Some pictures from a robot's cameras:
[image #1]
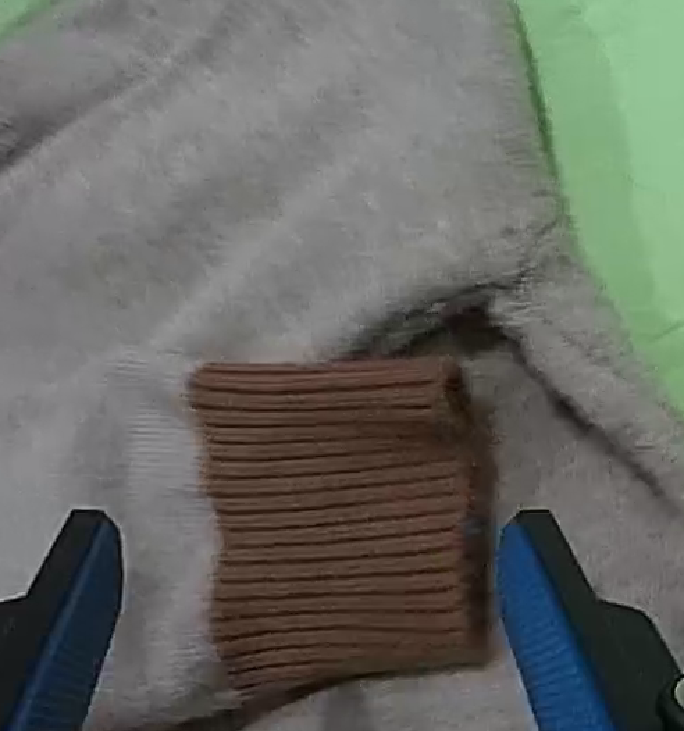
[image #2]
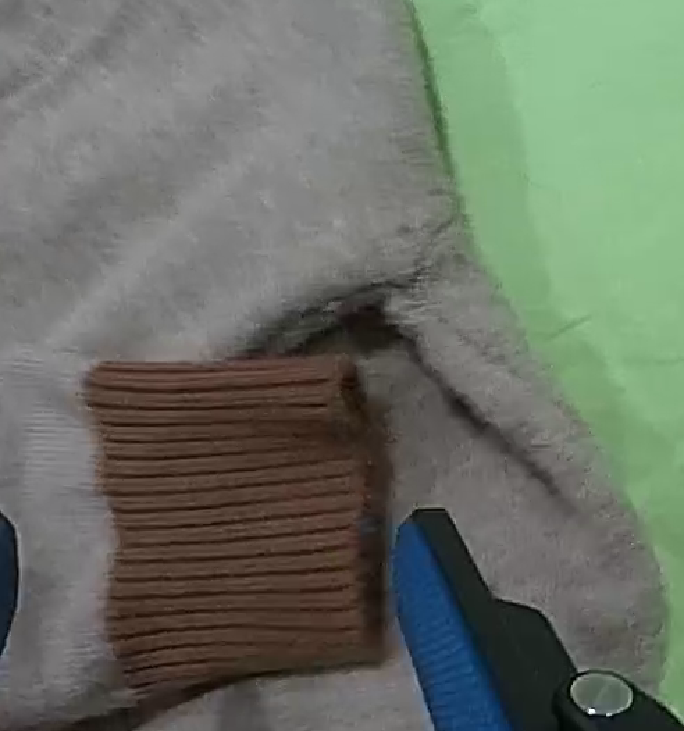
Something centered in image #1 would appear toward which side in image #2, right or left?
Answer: Left.
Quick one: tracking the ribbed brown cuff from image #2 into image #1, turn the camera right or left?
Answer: Right.
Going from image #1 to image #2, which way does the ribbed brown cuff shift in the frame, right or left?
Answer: Left.
